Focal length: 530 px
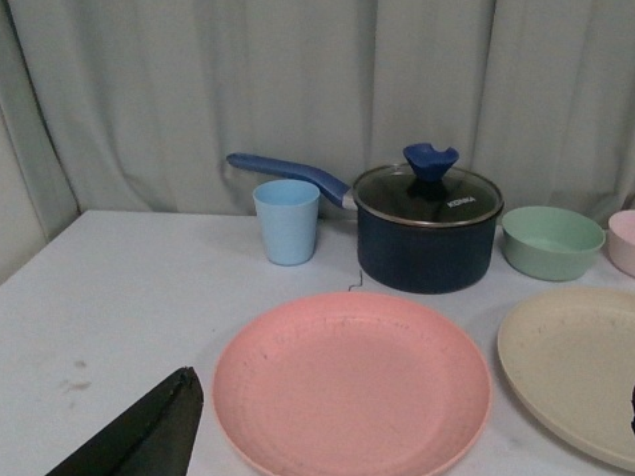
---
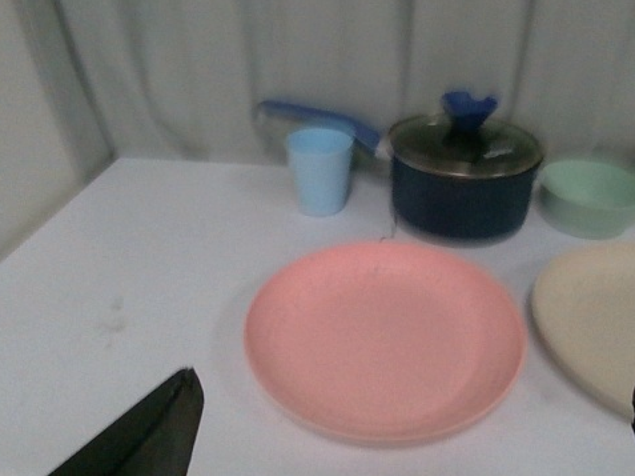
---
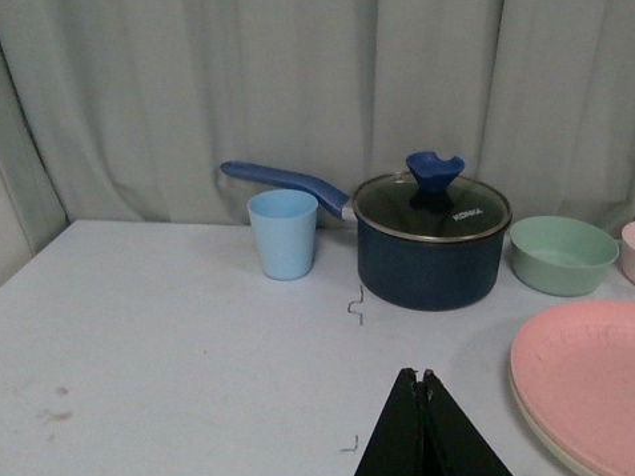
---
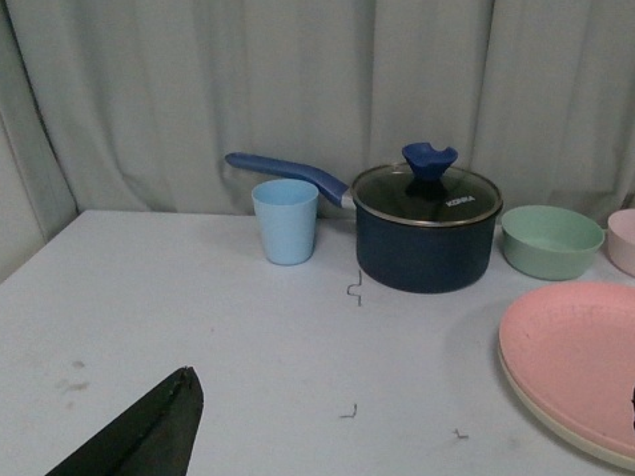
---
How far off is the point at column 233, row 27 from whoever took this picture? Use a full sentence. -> Seen from the camera, the point at column 233, row 27 lies at a depth of 24.0 in.
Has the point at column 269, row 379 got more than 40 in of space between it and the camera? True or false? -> False.
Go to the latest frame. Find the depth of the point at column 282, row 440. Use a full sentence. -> The estimated depth of the point at column 282, row 440 from the camera is 16.0 in.
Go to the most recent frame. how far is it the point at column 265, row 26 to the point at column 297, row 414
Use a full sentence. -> The direct distance between the point at column 265, row 26 and the point at column 297, row 414 works out to 16.1 in.
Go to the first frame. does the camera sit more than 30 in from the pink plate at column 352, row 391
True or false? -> False.
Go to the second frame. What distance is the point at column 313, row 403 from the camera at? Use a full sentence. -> The z-distance from the camera to the point at column 313, row 403 is 15.5 in.
